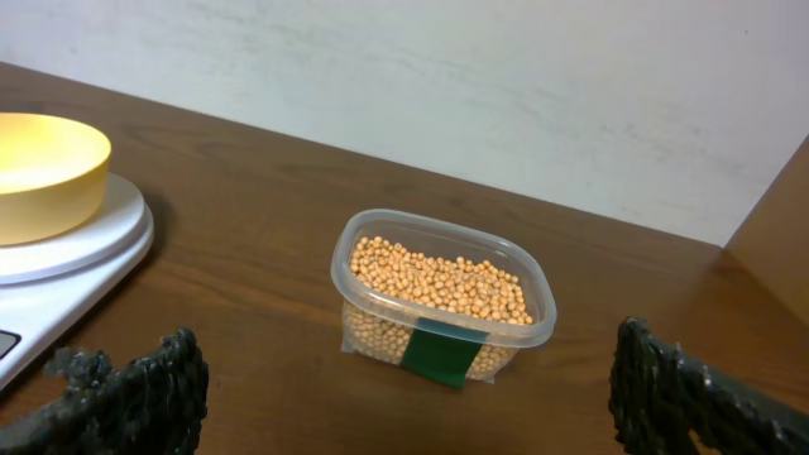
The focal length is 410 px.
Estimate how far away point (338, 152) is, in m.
0.599
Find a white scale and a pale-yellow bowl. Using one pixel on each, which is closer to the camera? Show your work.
White scale: pixel (60, 271), depth ≈ 26.0 cm
Pale-yellow bowl: pixel (54, 149), depth ≈ 31.0 cm
Depths: 26.0 < 31.0
Answer: white scale
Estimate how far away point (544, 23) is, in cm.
52.1
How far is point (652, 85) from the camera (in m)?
0.552
